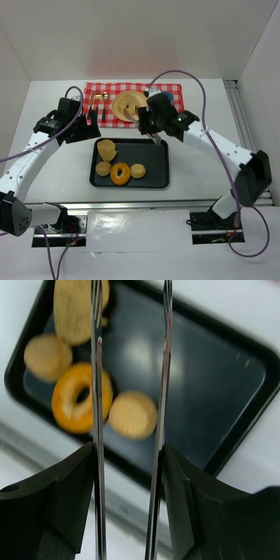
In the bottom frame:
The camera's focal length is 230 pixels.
(1) does the bun seen at <132, 416> fall within 6 centimetres of gripper tips
Reply YES or NO.
Solution: NO
